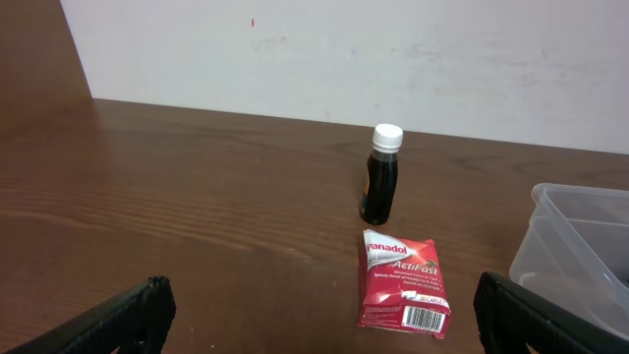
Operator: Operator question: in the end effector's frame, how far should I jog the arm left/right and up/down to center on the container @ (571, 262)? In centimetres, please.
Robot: right by 17.8 centimetres, down by 7.8 centimetres
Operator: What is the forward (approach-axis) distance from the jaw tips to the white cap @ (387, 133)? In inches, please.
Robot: 9.3 inches
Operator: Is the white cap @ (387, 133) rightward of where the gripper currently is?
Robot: yep
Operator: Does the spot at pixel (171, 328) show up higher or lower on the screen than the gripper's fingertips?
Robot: lower
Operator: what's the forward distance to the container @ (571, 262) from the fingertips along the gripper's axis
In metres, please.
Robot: 0.102 metres
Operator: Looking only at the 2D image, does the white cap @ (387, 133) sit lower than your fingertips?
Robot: nope
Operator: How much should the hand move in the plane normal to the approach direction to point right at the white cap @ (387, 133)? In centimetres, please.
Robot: right by 7.1 centimetres, down by 2.9 centimetres
